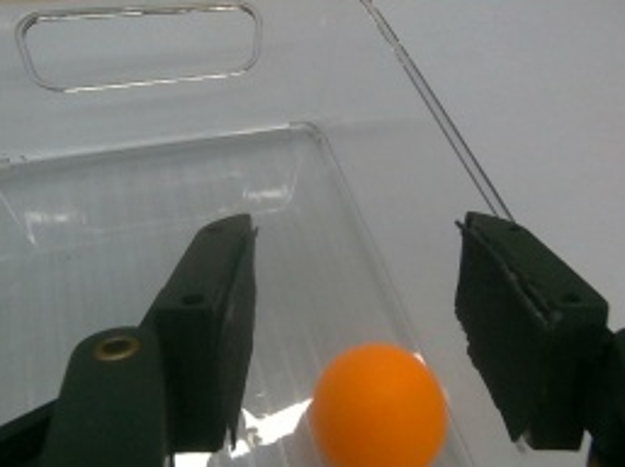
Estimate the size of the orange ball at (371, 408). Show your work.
Actual size ≈ 3.9 cm
Edges: (329, 366), (427, 464)
Size in the image = √((427 - 329)² + (464 - 366)²) = 139 px
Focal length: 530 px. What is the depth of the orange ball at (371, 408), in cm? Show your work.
Distance = focal length × actual size / size in the image = 530 × 3.9 / 139 = 14.9 cm
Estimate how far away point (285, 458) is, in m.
0.174
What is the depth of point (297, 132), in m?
0.257
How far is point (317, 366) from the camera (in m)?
0.193
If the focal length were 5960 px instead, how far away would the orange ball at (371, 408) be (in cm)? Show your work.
Distance = focal length × actual size / size in the image = 5960 × 3.9 / 139 = 167.2 cm
